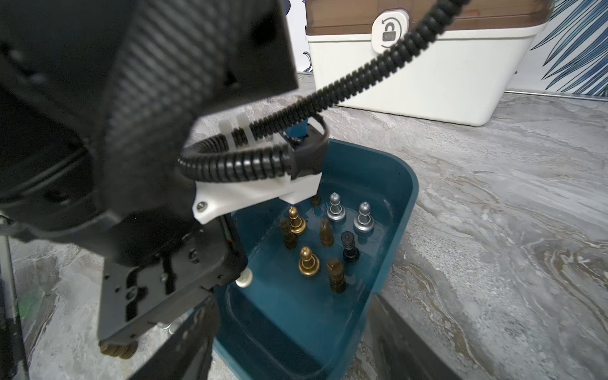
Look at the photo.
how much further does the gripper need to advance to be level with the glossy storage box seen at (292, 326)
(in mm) 69
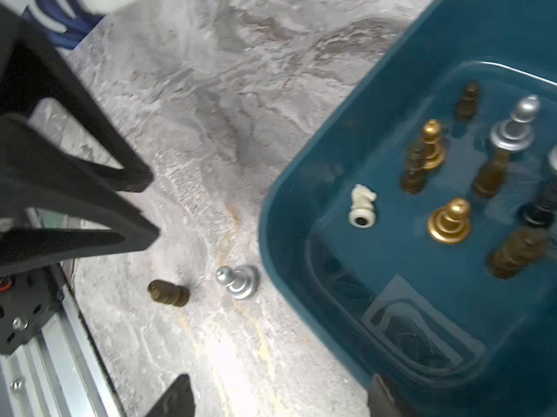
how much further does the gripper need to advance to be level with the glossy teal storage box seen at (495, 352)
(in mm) 62
